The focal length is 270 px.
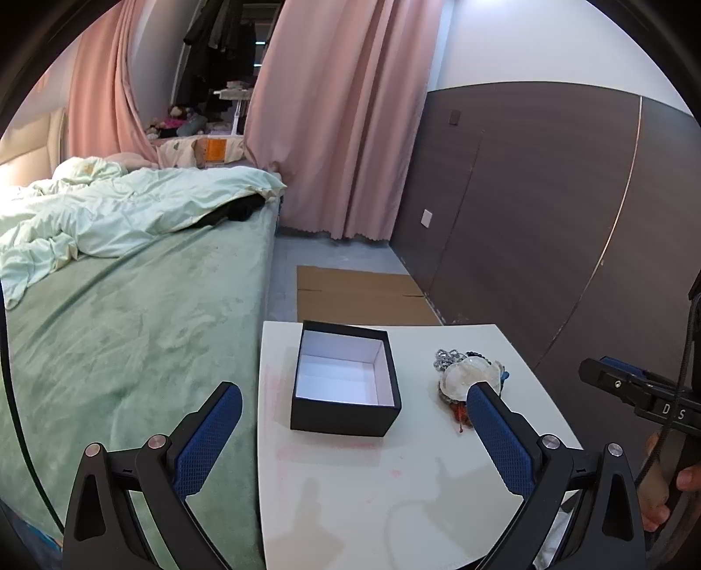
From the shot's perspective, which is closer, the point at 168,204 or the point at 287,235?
the point at 168,204

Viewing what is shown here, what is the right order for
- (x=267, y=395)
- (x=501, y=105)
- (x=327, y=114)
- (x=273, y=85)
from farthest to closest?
(x=327, y=114) → (x=273, y=85) → (x=501, y=105) → (x=267, y=395)

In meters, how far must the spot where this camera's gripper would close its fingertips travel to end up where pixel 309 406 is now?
0.114

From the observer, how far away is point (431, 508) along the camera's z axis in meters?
0.197

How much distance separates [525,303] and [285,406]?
80.9cm

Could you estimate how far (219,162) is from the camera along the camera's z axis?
3.687 feet

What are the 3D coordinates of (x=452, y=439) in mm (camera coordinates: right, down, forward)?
(115, 155, 269)

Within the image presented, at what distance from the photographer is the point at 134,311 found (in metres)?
0.318

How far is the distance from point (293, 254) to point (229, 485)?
1.408 meters

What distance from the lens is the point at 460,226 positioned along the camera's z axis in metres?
1.108

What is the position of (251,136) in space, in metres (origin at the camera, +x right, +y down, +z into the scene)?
(-0.534, -0.887, 1.150)

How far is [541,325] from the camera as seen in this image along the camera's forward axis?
2.240 ft

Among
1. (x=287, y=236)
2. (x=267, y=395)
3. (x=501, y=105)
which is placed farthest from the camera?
(x=287, y=236)

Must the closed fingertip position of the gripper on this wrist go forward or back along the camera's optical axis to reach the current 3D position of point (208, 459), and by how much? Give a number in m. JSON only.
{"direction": "back", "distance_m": 0.060}

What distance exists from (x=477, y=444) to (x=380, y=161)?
1.578 meters

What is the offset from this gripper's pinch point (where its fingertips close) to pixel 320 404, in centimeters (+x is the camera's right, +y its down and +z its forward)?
(-2.7, 5.2, 9.2)

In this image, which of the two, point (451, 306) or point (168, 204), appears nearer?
point (168, 204)

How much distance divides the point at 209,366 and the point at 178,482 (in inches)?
10.56

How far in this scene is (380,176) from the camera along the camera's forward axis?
1515mm

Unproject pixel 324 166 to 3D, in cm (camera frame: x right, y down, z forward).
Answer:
(-16.1, -80.3, 141.7)

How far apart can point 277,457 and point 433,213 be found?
1.354m

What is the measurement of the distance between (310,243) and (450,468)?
1597 millimetres

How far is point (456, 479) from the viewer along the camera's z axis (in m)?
0.226

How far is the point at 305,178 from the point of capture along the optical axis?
1.447 metres

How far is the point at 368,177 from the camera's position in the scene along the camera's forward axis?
1.506 meters

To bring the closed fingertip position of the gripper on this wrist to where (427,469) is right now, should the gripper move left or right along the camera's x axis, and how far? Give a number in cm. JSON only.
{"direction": "right", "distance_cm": 7.7}

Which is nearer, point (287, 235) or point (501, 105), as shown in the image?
point (501, 105)
